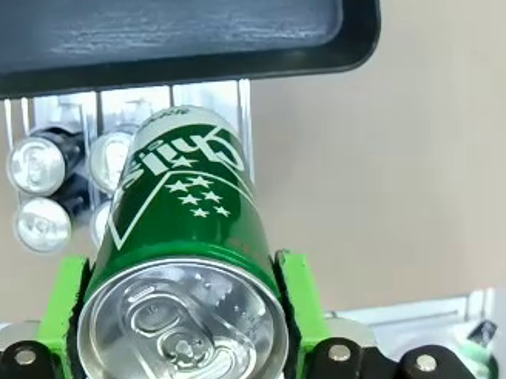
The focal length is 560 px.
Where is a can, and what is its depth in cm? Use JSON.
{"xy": [47, 156], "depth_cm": 46.6}
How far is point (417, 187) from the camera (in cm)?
59.5
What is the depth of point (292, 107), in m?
0.588
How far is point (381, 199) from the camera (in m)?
0.595
